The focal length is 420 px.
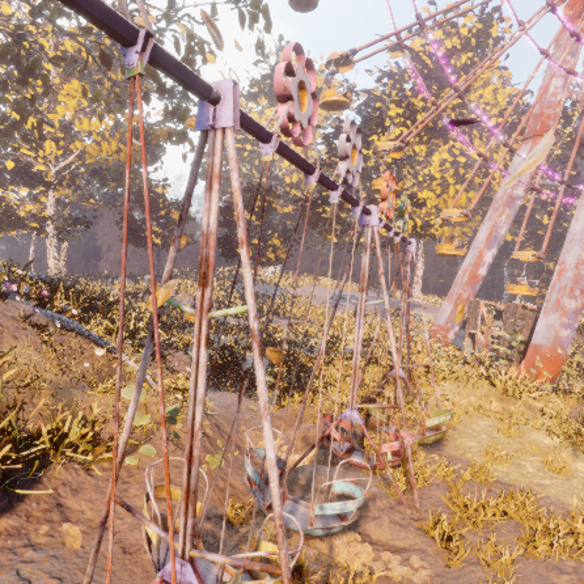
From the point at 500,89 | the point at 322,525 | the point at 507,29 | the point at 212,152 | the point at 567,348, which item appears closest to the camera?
the point at 212,152

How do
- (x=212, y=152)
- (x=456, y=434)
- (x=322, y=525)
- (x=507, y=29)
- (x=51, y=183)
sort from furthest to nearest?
(x=507, y=29), (x=51, y=183), (x=456, y=434), (x=322, y=525), (x=212, y=152)

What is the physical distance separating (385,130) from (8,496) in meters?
34.3

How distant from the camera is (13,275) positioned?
43.6 ft

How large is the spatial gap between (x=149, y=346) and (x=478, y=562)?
279 inches

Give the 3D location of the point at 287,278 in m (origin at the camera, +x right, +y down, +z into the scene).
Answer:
(-1.06, -2.14, 65.51)

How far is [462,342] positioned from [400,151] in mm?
17948

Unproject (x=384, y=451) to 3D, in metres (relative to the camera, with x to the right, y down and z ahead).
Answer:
(2.17, 3.85, 10.43)

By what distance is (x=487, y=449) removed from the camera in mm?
12418

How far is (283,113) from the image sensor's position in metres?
4.87

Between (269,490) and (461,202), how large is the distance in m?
31.8

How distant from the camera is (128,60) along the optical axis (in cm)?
279

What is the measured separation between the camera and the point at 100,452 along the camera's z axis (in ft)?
24.5

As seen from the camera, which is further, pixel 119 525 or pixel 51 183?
pixel 51 183

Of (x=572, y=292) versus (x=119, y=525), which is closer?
(x=119, y=525)

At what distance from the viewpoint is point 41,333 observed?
1081 centimetres

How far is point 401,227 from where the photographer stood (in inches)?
497

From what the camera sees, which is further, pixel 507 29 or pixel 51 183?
pixel 507 29

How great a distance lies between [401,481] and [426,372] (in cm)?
1027

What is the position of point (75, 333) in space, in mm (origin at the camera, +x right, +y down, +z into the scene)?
(-6230, 1179, 11357)

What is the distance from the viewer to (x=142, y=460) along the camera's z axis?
9221 mm

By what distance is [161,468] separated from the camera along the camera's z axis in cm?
920

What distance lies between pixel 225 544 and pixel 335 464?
5.35 m
